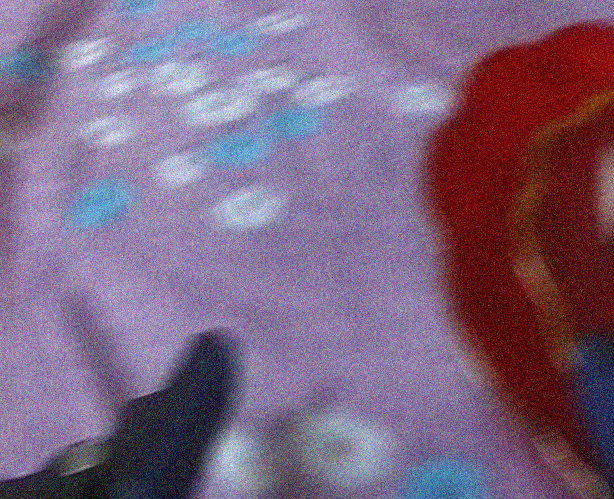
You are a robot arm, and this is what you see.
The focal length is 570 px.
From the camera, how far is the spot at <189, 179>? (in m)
Roughly 0.206 metres.

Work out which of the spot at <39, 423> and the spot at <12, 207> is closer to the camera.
The spot at <39, 423>.

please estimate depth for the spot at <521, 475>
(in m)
Roughly 0.138 metres.

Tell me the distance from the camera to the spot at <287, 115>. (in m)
Roughly 0.226 metres.

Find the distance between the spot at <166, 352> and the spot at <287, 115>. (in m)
Roughly 0.109 metres.

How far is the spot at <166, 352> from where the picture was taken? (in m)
Roughly 0.163 metres.

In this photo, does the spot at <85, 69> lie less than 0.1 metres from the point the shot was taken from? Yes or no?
No.

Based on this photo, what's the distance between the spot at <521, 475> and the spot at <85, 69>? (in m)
Roughly 0.242 metres.

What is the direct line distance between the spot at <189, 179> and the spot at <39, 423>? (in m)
Roughly 0.102 metres.

